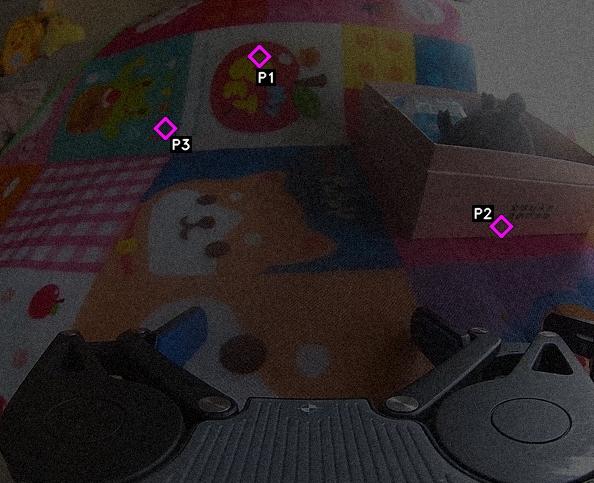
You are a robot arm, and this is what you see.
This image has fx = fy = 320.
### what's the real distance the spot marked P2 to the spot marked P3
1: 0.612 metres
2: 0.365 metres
2: 0.365 metres

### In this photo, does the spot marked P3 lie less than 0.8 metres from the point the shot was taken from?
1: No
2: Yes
2: Yes

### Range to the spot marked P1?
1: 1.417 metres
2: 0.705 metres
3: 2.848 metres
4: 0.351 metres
4: 0.351 metres

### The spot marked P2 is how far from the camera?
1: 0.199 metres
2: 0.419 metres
1: 0.199 metres

